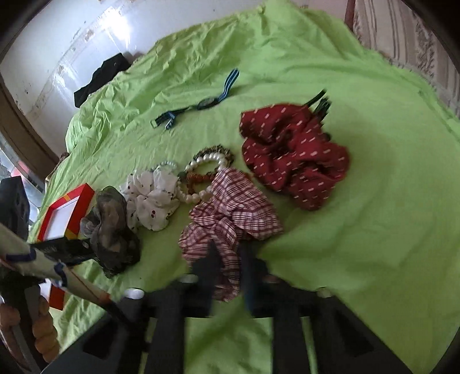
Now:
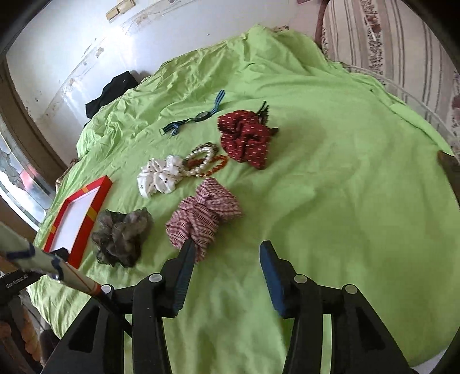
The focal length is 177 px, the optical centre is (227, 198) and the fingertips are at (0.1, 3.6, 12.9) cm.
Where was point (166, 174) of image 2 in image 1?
[152, 202]
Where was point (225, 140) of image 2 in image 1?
[252, 153]
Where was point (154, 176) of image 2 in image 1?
[137, 202]
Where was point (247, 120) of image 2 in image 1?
[302, 127]
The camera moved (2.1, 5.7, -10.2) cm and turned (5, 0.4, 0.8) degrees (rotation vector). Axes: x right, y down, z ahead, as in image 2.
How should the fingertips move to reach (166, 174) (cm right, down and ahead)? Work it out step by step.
Same point in image 1: (152, 202)
Lens distortion: small
With the camera's turn undone = (152, 202) rotated by (-5, -0.4, -0.8) degrees = (150, 219)
Disparity in y = 219 - 174 = 45 px
Pixels from centre = 219 - 198 = 21 px
Depth = (focal length × move down - pixels from centre × move ahead) / disparity = (177 × 5.7 - 21 × (-10.2)) / 45 = (1008.9 - (-214.2)) / 45 = 1223.1 / 45 = 27.2 cm
Right of the camera ≈ -9.9 cm
Down from the camera ≈ -3.8 cm
From the fingertips = (right, down, depth) - fingertips = (-9.9, -3.8, 27.2) - (0.1, 3.6, 12.9) = (-10.0, -7.4, 14.3) cm
Between the fingers? no
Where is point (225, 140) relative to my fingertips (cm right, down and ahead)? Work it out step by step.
Same point in image 1: (252, 153)
Lens distortion: small
With the camera's turn undone = (252, 153) rotated by (-5, -0.4, -0.8) degrees = (250, 169)
Disparity in y = 169 - 140 = 29 px
Pixels from centre = 169 - 198 = -29 px
Depth = (focal length × move down - pixels from centre × move ahead) / disparity = (177 × 5.7 - (-29) × (-10.2)) / 29 = (1008.9 - 295.8) / 29 = 713.1 / 29 = 24.6 cm
Right of the camera ≈ -0.3 cm
Down from the camera ≈ -8.3 cm
From the fingertips = (right, down, depth) - fingertips = (-0.3, -8.3, 24.6) - (0.1, 3.6, 12.9) = (-0.4, -11.9, 11.7) cm
Between the fingers? no
